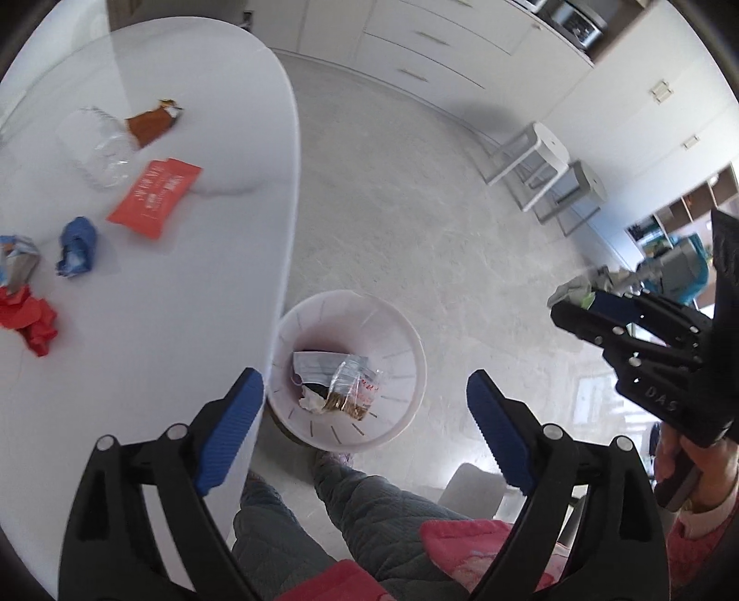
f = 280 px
In this image, the depth of the snack bag near (353, 391) is roughly 23.5 inches.
The distance from the camera to the floor near (415, 208) exceeds that to the desk near (161, 323) by 41.2 inches.
The real-world distance between the snack bag near (353, 391) and the floor near (415, 208) is approximately 35.7 inches.
The z-distance from the camera to the point at (291, 365) is 22.6 inches.
As the crow flies, the point at (296, 232) to the desk near (161, 323) is 35.7 inches.
